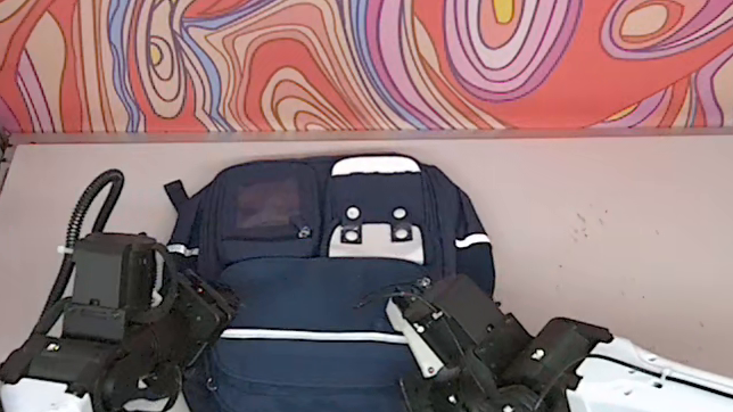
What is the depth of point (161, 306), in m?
0.77
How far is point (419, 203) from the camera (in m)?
1.04
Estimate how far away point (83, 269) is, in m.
0.64
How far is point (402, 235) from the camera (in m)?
1.00
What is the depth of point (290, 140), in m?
1.30
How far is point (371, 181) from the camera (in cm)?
106.6
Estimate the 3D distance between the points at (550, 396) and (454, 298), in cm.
11.8
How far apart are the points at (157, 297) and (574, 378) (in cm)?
38.4
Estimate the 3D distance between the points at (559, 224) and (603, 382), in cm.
58.7
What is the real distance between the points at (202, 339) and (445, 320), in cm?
23.3
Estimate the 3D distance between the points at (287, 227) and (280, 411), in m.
0.24
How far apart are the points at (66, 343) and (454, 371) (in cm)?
31.8
